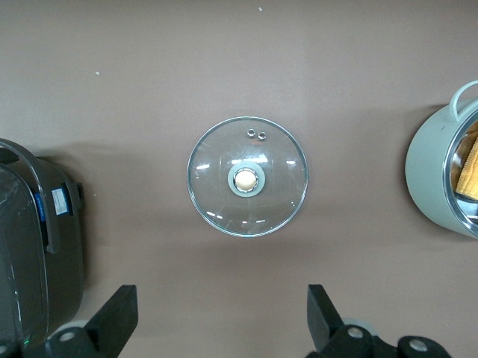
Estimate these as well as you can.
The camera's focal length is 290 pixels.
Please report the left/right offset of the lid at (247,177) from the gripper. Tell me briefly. 2.1 centimeters to the right.
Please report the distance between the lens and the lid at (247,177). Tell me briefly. Approximately 51.7 centimeters.
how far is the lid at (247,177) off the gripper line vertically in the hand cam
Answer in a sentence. Nudge it 4.0 centimeters up.
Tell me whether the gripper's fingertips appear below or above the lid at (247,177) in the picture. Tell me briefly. In the picture, the gripper's fingertips are below the lid at (247,177).
